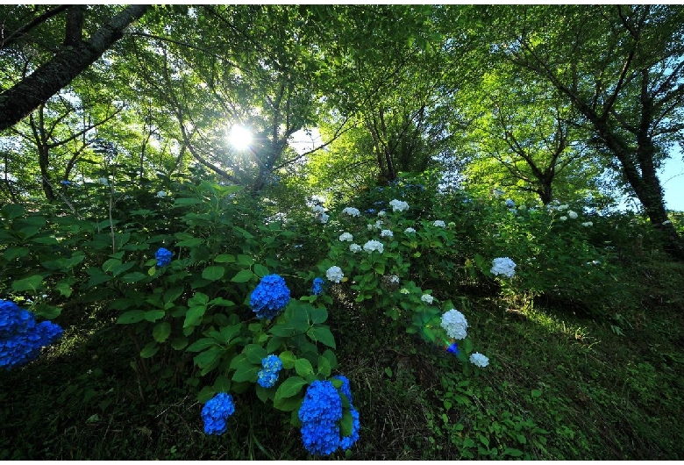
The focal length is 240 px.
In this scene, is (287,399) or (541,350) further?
(541,350)

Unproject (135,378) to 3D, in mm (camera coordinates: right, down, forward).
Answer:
(-1415, 1000, 1618)

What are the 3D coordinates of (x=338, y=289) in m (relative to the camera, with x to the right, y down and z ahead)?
(-0.04, 0.57, 2.35)

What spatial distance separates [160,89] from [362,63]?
4.93 meters

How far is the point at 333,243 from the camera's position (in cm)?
215

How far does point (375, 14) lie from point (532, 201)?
12.9ft

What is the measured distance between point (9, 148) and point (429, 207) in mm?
10722

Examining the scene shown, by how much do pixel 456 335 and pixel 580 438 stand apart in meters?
0.89

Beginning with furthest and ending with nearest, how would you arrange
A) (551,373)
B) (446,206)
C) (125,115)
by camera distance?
(125,115), (446,206), (551,373)

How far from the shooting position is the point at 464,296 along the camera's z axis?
250cm

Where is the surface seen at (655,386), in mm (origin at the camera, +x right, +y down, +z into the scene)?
(2432, 1194, 1832)

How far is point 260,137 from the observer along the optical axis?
21.7 ft

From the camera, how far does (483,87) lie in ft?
25.7

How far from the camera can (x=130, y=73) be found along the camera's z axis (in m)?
5.84

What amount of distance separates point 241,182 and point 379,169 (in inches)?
219

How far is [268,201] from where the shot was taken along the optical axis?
13.6 feet

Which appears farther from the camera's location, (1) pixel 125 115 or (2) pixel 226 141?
(1) pixel 125 115

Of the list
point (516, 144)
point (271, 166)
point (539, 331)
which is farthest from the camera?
point (516, 144)

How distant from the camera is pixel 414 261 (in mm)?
2781

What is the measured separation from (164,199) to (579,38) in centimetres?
925

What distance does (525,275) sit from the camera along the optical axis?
96.7 inches

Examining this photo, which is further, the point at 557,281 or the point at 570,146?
the point at 570,146

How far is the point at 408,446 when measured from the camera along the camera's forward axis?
138cm
